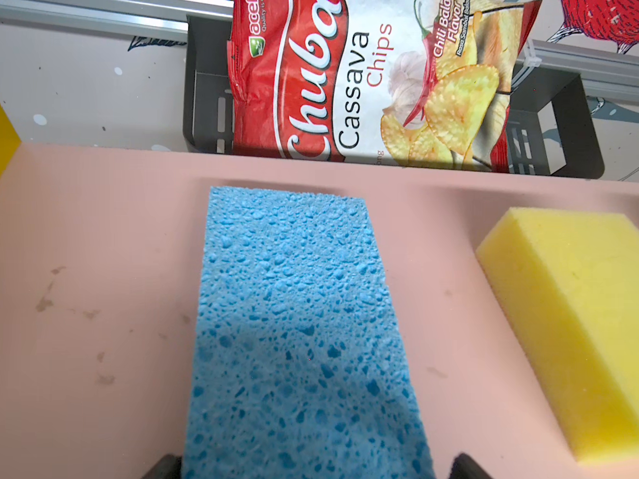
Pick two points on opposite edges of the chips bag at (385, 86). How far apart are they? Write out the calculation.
Physical size ≈ 24.5 cm
Opposite edges: (231, 86), (510, 86)
Size in pixels = 510 - 231 = 279 px
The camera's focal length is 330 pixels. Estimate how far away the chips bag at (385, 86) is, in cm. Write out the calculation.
Distance = focal length × physical size / size in pixels = 330 × 24.5 / 279 = 29.0 cm
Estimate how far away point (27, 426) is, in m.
0.101
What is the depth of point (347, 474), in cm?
8.8
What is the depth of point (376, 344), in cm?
11.2
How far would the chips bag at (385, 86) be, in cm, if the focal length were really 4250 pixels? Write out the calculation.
Distance = focal length × physical size / size in pixels = 4250 × 24.5 / 279 = 373.2 cm
